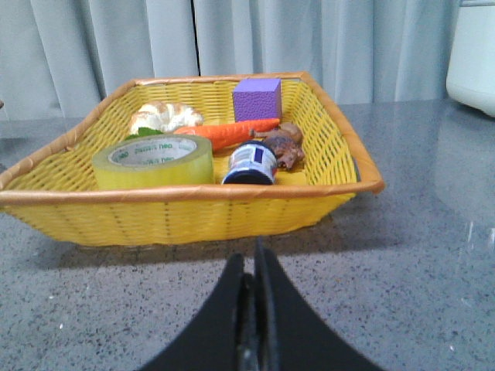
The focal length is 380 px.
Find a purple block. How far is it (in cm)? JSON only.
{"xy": [257, 96], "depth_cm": 51.1}
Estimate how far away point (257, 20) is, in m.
0.691
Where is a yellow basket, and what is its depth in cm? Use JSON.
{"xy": [49, 191], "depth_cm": 25.9}
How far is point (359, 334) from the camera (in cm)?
21.7
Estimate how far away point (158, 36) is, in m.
0.706
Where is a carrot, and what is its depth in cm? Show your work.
Pixel: (224, 135)
Edge pixels: (226, 123), (228, 145)
Size in the image = sqrt((228 - 226)^2 + (145 - 123)^2) = 22 px
True size: about 2.7 cm
Depth = focal length * true size / size in the image = 380 * 2.7 / 22 = 46.6 cm
